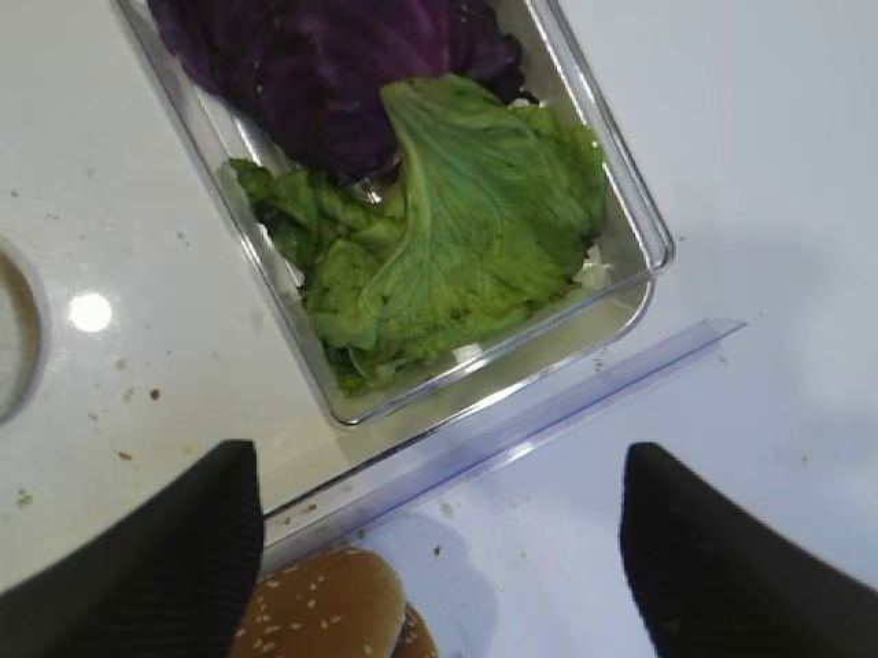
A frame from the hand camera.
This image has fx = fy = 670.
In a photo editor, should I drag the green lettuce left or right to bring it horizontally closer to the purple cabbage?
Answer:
Left.
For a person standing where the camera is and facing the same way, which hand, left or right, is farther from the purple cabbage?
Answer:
Right.
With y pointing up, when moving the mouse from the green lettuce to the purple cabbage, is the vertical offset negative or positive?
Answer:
Positive.
